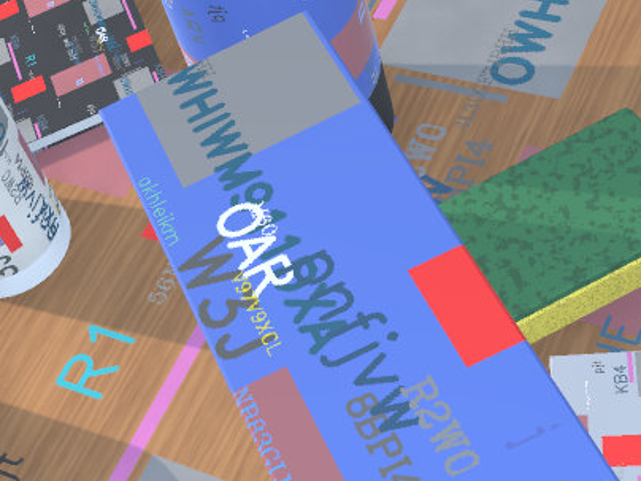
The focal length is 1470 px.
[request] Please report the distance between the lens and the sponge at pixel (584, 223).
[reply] about 64.3 centimetres
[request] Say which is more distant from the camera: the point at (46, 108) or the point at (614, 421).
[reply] the point at (46, 108)
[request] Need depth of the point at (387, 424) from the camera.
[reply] about 29.3 centimetres
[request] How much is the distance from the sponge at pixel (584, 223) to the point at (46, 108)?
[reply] about 30.0 centimetres
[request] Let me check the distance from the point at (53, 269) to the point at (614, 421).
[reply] about 31.1 centimetres
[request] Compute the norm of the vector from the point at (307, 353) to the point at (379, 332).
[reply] about 1.6 centimetres
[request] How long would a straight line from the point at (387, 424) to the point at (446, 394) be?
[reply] about 1.3 centimetres
